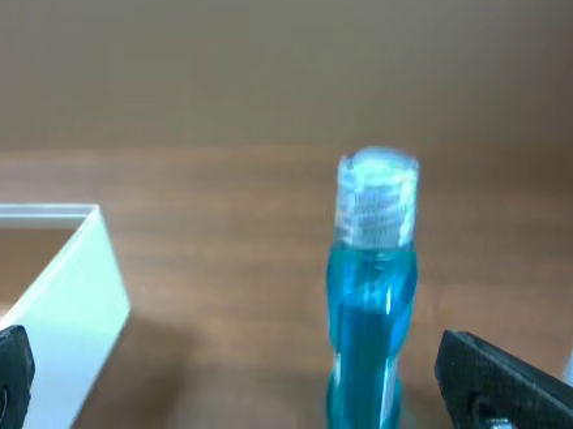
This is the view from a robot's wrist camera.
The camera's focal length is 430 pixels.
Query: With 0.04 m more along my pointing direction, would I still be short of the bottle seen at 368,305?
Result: yes
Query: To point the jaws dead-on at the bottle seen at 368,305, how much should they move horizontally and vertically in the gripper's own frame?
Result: To center the bottle seen at 368,305 on the tool axis, the gripper moves 0.048 m to the right and 0.037 m down.
